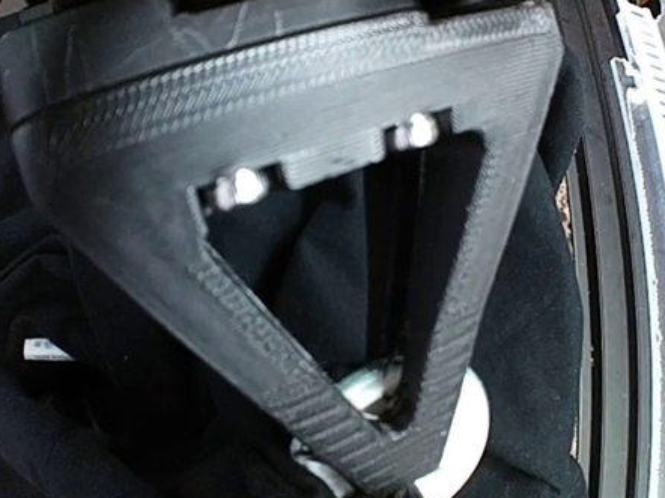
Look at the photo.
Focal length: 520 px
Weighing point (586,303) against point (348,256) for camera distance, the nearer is point (348,256).
